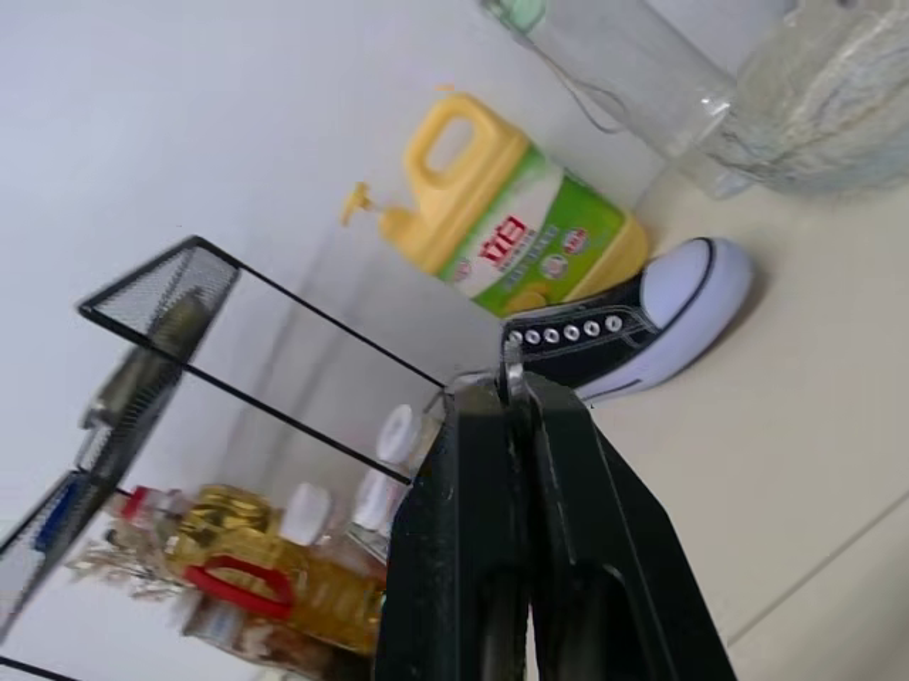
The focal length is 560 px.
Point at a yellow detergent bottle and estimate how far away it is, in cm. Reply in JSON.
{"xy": [506, 227], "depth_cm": 47.4}
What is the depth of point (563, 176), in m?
0.465
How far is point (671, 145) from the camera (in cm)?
43.2
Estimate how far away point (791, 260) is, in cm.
35.1
